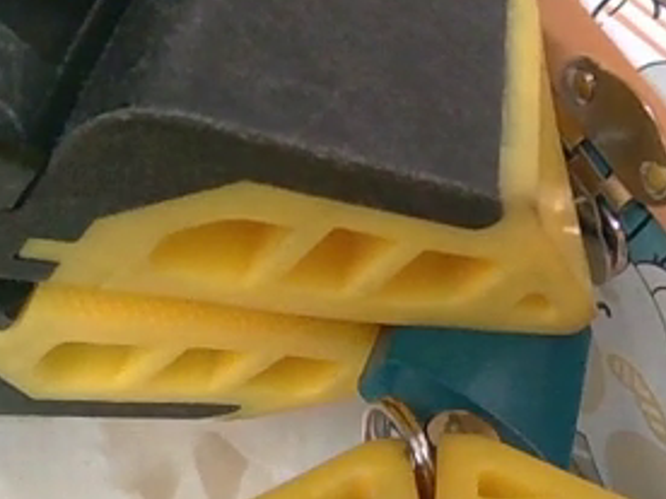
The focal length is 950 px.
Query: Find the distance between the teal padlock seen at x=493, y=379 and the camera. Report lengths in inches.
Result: It's roughly 4.0 inches from the lens.
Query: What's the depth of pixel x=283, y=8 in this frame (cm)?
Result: Around 7.2 centimetres.
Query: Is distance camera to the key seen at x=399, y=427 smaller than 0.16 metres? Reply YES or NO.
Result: YES
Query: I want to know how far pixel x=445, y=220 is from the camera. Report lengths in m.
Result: Maybe 0.080 metres.
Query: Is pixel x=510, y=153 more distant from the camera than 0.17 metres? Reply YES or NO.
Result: NO
